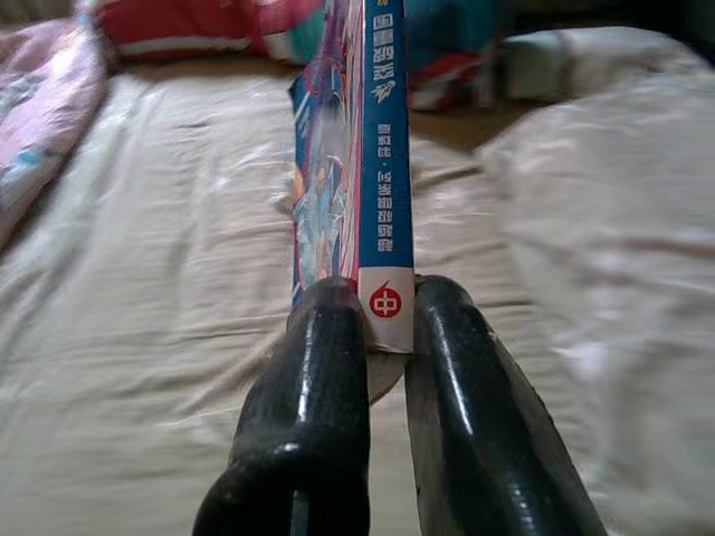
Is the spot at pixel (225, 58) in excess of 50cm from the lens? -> Yes
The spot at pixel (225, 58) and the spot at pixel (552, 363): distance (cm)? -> About 83cm
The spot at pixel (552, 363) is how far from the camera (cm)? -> About 40cm
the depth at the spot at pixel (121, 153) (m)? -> About 0.74m
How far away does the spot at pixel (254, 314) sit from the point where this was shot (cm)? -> About 49cm
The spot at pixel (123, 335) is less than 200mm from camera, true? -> No
